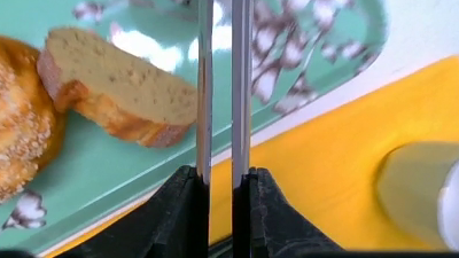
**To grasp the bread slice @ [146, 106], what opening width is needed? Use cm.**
Something like 4.6 centimetres.

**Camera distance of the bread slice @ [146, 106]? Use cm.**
Roughly 27.5 centimetres from the viewpoint.

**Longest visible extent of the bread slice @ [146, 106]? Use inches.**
Around 3.8 inches long.

